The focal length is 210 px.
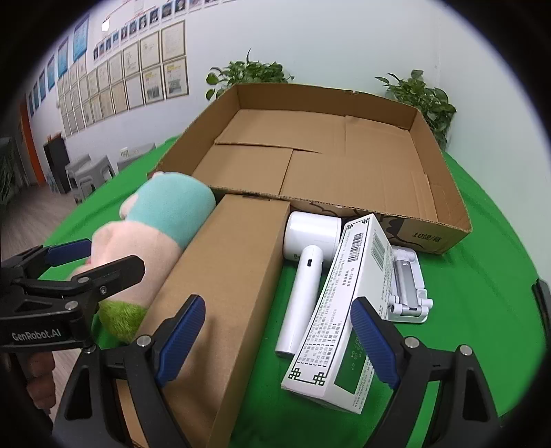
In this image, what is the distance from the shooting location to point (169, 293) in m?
0.15

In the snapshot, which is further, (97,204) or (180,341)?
(97,204)

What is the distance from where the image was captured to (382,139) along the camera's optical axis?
383 millimetres

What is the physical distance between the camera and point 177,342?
0.08m

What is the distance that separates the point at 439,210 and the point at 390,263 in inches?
7.11

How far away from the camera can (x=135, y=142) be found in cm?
154.6

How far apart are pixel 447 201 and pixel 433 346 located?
0.22 metres

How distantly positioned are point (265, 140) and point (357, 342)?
15.16 inches

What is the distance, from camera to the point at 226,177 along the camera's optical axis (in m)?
0.34

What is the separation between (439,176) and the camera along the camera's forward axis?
27.7 cm

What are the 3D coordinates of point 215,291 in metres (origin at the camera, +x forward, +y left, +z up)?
(0.151, 0.046, -0.039)

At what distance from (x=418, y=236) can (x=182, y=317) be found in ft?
0.87

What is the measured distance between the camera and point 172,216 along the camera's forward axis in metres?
0.18

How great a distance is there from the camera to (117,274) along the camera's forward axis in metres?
0.10

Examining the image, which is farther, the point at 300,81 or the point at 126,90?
the point at 126,90

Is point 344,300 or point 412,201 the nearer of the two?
point 344,300

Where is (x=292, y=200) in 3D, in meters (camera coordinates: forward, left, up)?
(0.228, -0.017, 0.042)
